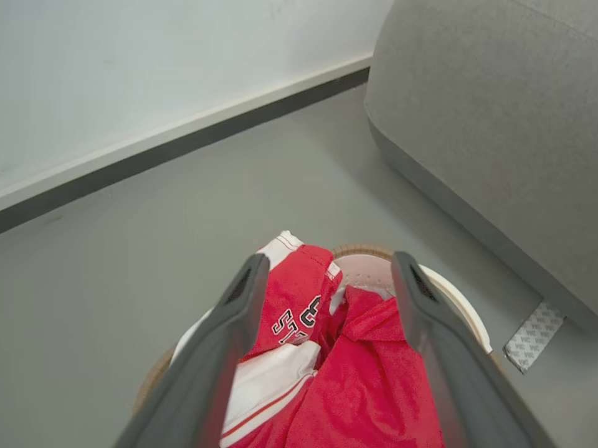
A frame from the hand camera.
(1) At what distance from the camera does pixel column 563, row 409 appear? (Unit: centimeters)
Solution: 36.0cm
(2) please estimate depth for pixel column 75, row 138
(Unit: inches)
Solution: 19.7in
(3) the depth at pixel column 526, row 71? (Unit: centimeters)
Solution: 29.3cm
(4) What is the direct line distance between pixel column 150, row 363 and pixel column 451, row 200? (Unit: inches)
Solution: 19.3in
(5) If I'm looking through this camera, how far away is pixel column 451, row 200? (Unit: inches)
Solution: 17.9in
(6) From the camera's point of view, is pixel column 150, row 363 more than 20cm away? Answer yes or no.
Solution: Yes
